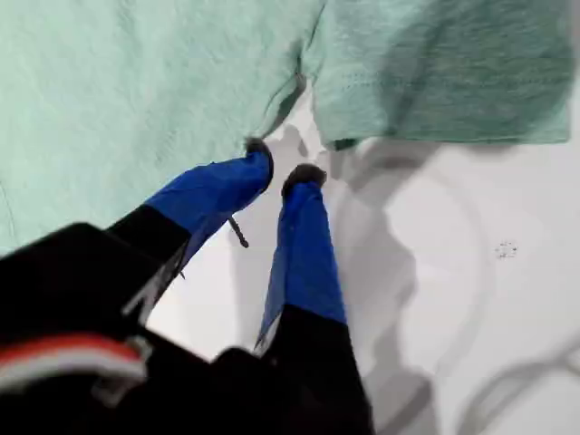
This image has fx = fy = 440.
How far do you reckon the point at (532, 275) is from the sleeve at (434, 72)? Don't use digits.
seven centimetres
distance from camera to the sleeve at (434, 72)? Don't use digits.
fifteen centimetres
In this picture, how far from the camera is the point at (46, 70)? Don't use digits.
twenty-two centimetres
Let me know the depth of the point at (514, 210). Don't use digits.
fourteen centimetres
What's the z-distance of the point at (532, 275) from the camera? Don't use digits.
fifteen centimetres
